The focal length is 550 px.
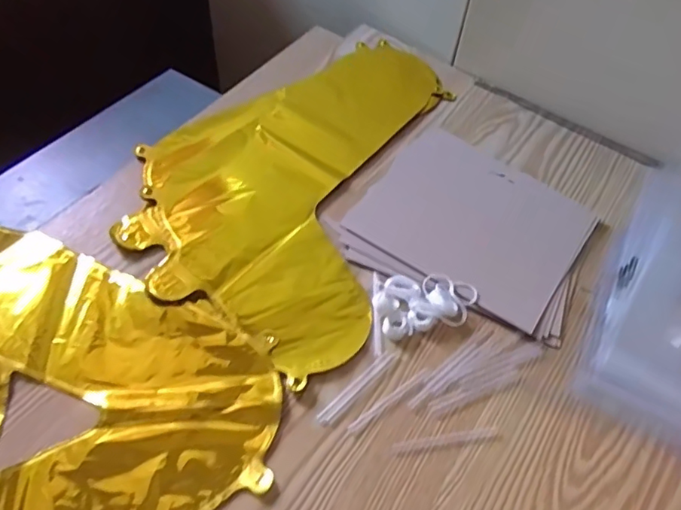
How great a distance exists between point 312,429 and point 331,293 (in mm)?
119

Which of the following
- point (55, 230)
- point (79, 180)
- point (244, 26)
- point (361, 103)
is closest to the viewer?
point (55, 230)

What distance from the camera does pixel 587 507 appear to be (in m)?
0.381

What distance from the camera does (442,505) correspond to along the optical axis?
0.375 metres

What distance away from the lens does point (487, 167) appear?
0.577m

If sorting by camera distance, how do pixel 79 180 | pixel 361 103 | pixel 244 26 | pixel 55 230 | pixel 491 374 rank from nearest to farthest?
1. pixel 491 374
2. pixel 55 230
3. pixel 79 180
4. pixel 361 103
5. pixel 244 26

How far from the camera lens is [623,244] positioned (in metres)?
0.527

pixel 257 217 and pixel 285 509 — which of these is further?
pixel 257 217

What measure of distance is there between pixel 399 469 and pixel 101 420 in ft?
0.701

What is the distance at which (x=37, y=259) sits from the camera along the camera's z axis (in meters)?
0.478

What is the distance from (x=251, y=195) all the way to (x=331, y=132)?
13.3 cm

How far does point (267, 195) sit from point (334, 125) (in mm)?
132

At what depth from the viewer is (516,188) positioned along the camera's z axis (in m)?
0.561

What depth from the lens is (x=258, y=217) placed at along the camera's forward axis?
51.7 cm

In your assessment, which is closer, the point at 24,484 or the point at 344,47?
the point at 24,484

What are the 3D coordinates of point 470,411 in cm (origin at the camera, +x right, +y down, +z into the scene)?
(9.9, 11.9, 41.8)

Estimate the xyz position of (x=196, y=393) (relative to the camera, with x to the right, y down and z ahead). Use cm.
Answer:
(-10.8, 10.4, 41.0)

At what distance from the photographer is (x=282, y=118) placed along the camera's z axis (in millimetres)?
610

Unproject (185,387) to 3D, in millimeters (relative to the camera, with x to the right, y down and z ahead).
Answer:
(-116, 99, 411)

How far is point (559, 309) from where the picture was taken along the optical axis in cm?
47.9

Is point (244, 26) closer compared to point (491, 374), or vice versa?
point (491, 374)

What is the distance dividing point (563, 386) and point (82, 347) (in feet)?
1.239

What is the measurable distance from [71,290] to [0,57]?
24.75 inches
